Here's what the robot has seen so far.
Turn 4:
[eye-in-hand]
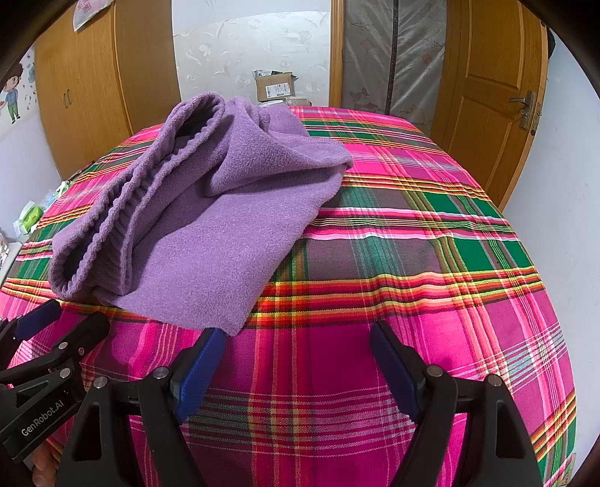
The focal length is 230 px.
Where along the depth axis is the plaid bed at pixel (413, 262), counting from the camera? The camera is separated from the plaid bed at pixel (413, 262) by 156 millimetres.
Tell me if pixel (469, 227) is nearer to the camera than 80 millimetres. no
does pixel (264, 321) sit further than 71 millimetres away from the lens yes
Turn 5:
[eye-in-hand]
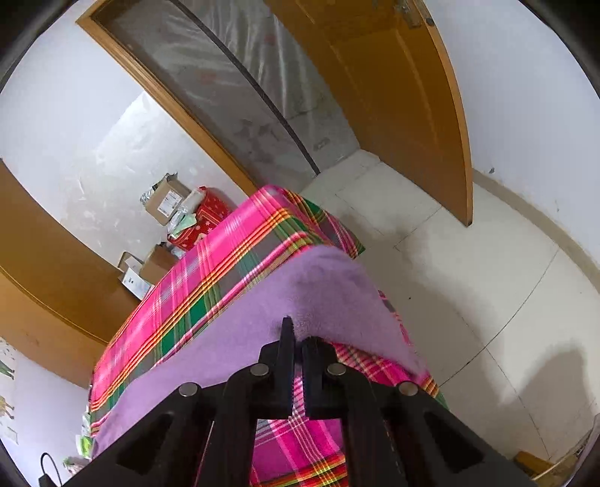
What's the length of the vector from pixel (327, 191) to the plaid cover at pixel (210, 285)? Taking depth into account, pixel (327, 191) and the plaid cover at pixel (210, 285) are 1324 millimetres apart.
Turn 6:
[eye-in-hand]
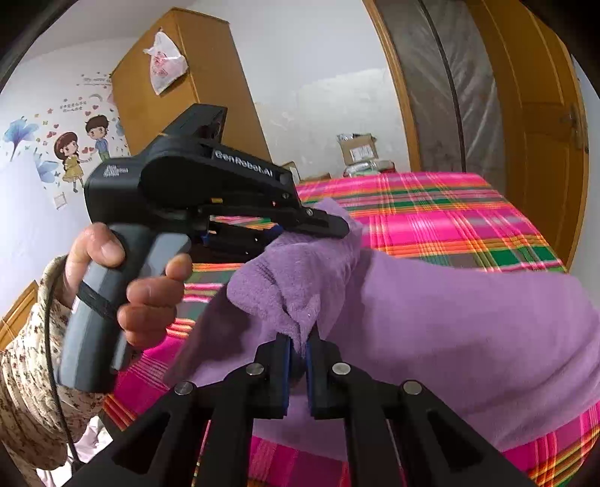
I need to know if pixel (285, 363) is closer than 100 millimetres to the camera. yes
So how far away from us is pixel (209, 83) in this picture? In this image, the depth of pixel (209, 83) is roughly 936 millimetres.
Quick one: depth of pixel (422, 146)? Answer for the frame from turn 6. In camera coordinates, pixel (422, 146) has a depth of 1341 millimetres.
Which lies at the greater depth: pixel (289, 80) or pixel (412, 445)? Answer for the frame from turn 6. Comparing how far pixel (289, 80) and pixel (412, 445) are from the camera, the farther is pixel (289, 80).
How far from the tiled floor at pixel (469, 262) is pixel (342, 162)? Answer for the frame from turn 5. The segment joining pixel (342, 162) and the tiled floor at pixel (469, 262) has a length of 1185 millimetres.
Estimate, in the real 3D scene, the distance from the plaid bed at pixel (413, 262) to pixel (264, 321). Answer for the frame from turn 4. The real-world distance between the plaid bed at pixel (413, 262) and pixel (264, 321) is approximately 113 millimetres.
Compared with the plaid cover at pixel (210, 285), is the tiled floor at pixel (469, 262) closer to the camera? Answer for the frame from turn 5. no
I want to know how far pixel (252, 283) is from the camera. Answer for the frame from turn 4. The range from the camera to pixel (252, 283) is 120 millimetres.
